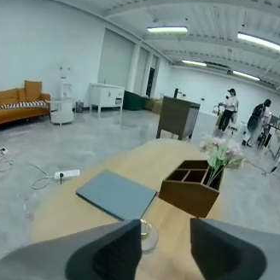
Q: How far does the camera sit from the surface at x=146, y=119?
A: 357 cm
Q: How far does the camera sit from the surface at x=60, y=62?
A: 259 cm
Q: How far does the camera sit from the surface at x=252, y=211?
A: 83 cm
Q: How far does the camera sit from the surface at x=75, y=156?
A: 138 cm
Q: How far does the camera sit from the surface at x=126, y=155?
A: 63 cm
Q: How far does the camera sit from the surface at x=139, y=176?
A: 49 cm
